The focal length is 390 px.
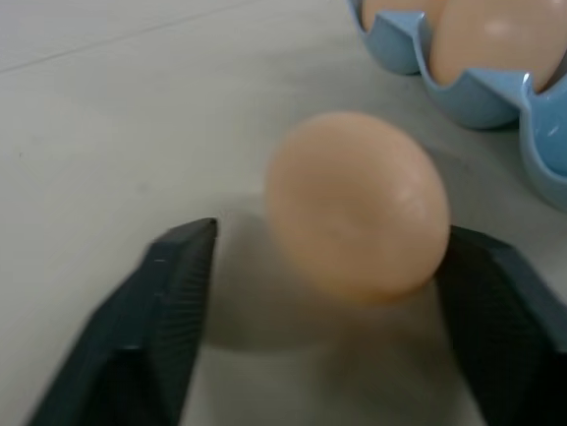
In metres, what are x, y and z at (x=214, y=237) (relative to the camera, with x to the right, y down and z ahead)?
(-0.018, 0.007, 0.105)

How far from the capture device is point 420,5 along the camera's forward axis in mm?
141

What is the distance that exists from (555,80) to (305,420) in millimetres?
124

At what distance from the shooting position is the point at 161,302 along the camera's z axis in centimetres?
6.6

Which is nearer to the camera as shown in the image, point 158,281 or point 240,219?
point 158,281

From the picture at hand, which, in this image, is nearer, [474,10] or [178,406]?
[178,406]

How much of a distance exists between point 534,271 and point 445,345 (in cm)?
2.7

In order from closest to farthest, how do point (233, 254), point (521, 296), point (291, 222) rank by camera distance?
point (521, 296) → point (291, 222) → point (233, 254)

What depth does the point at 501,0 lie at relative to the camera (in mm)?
115

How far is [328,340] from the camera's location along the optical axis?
9.2cm

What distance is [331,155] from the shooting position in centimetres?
8.3

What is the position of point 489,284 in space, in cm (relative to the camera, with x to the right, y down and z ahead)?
(3.9, 1.3, 7.2)

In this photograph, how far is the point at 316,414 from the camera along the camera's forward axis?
0.266ft

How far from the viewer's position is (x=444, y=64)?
12.3 cm

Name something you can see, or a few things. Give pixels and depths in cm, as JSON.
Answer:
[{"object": "loose egg", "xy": [360, 203], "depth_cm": 7.8}]

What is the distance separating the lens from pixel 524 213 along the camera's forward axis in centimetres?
11.6

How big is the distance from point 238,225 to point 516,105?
8.6 centimetres
